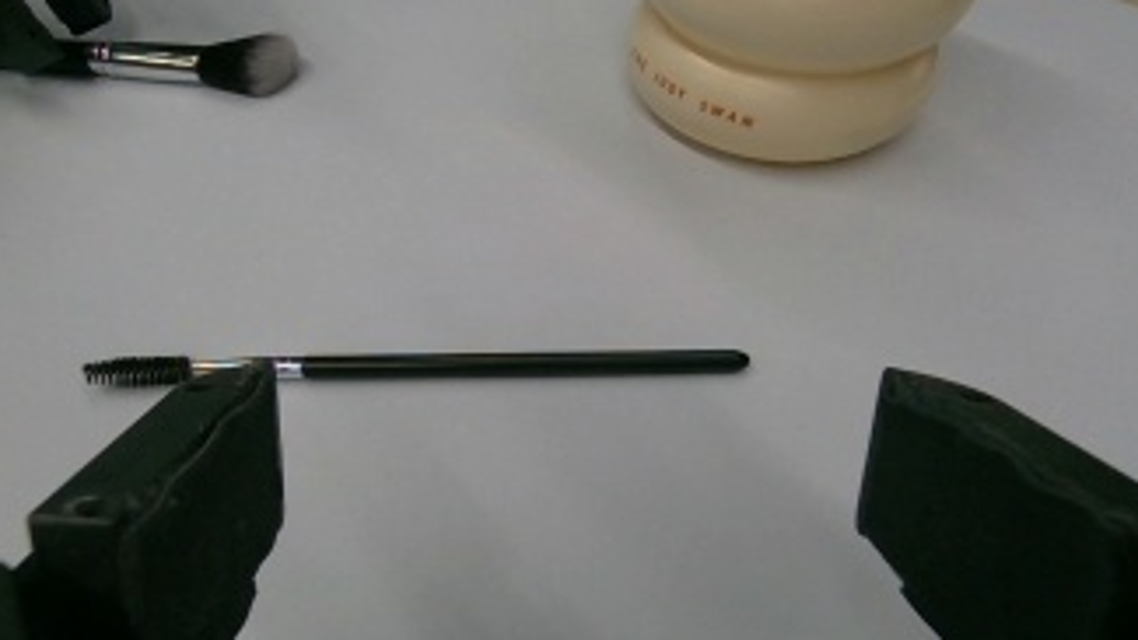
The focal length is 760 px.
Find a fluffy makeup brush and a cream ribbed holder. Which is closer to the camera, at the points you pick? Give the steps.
Fluffy makeup brush: at (246, 64), depth ≈ 27.6 cm
Cream ribbed holder: at (800, 19), depth ≈ 20.7 cm
Comparison: 20.7 < 27.6
Closer to the camera: cream ribbed holder
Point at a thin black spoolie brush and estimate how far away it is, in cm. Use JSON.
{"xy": [127, 372], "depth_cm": 19.6}
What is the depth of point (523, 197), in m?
0.242
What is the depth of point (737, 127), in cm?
23.6
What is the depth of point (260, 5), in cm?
33.4
